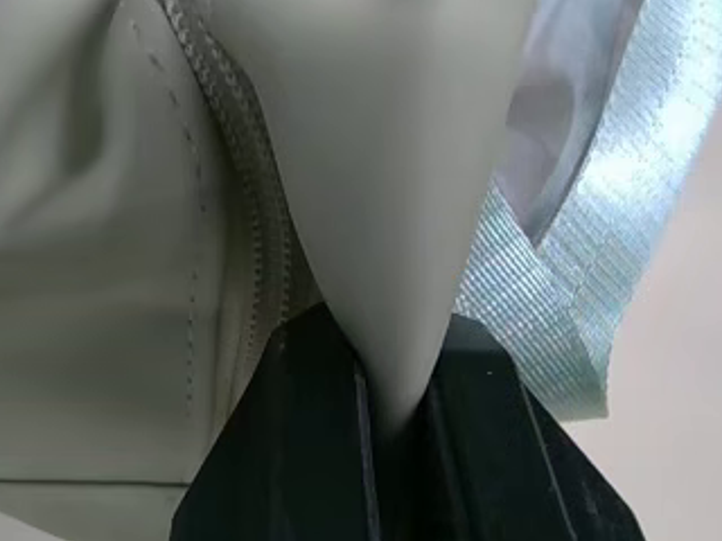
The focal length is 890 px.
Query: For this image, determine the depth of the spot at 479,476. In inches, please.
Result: It's roughly 2.6 inches from the lens.
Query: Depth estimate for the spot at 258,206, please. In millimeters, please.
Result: I'd estimate 85 millimeters.
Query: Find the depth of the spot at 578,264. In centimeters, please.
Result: Roughly 12.2 centimeters from the viewpoint.
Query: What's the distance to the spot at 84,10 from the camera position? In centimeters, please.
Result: Approximately 8.5 centimeters.
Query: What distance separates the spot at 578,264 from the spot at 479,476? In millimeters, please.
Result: It comes to 62 millimeters.
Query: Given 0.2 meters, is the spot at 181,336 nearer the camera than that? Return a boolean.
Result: true
